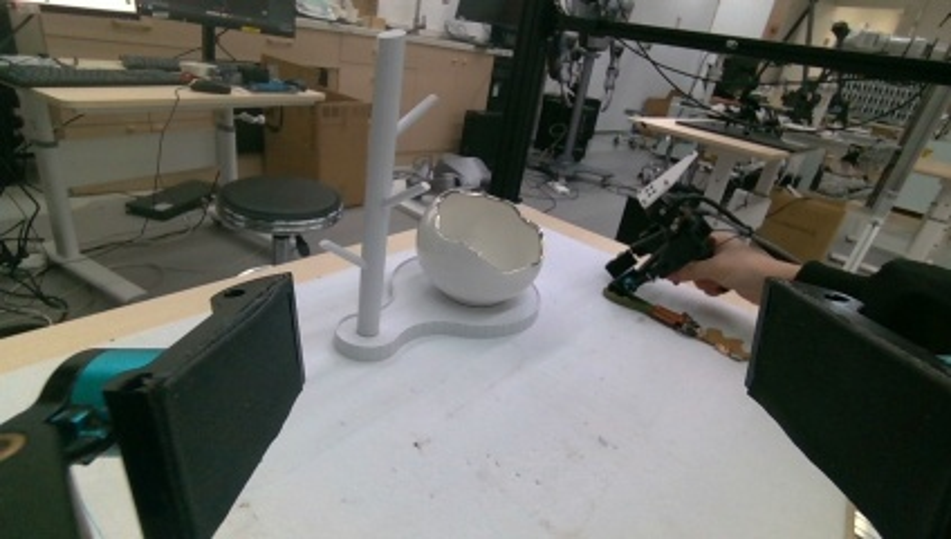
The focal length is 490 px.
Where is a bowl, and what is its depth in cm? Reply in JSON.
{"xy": [467, 266], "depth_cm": 47.1}
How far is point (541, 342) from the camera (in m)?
0.50
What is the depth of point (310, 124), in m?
2.25
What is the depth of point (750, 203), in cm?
256.8
